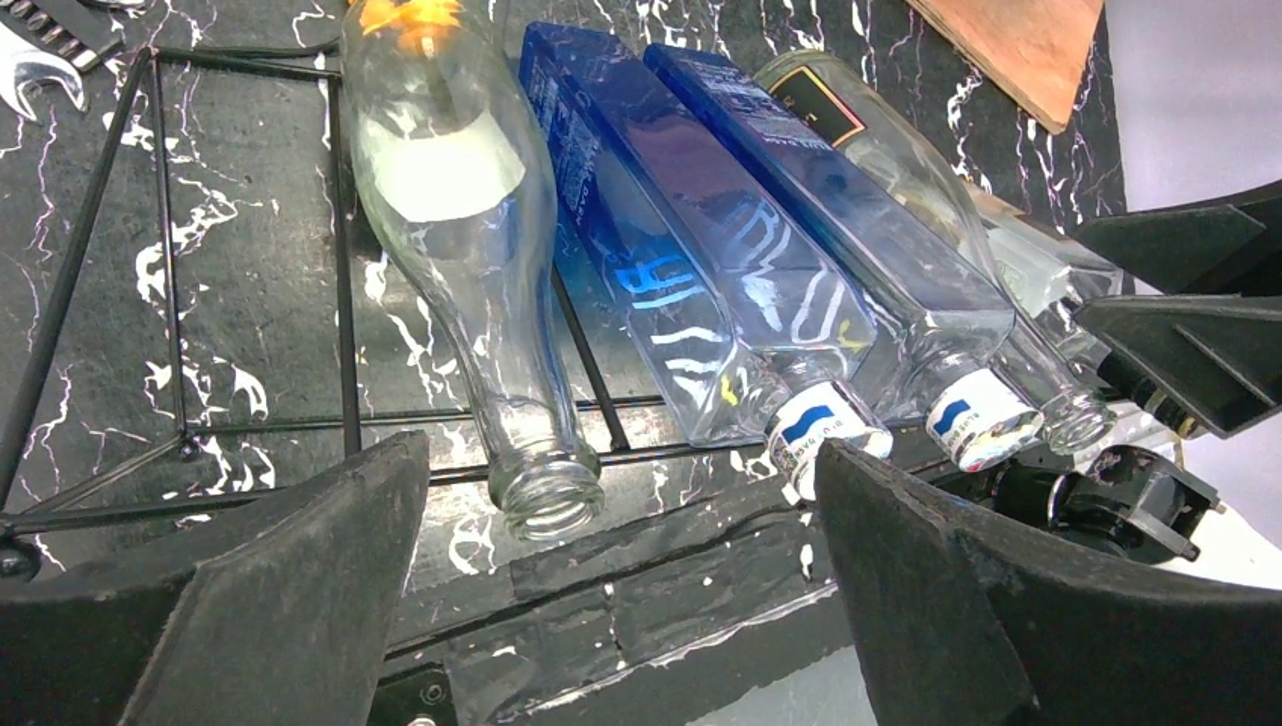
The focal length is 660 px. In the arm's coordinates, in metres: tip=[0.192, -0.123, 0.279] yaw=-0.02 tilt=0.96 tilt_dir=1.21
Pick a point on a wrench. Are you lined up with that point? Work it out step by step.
Wrench: pixel (34, 67)
Spot straight below the gripper: (556, 431)
Error right in the image ~ -0.183 m
Error up in the image ~ 0.159 m
Image right, in the arm's axes = (cos(yaw), sin(yaw)) = (cos(-0.02), sin(-0.02)) = (1.000, -0.020)
Image up, in the arm's axes = (-sin(yaw), cos(yaw)) = (0.020, 1.000)
Move = error right * image right + error up * image up = -0.183 * (1.000, -0.020) + 0.159 * (0.020, 1.000) = (-0.180, 0.163) m
New position = tip + move = (0.192, -0.123) + (-0.180, 0.163) = (0.012, 0.040) m
Distance to move = sqrt((-0.180)**2 + 0.163**2) = 0.243 m
Lined up (within 0.02 m)? 0.243 >= 0.02, so no
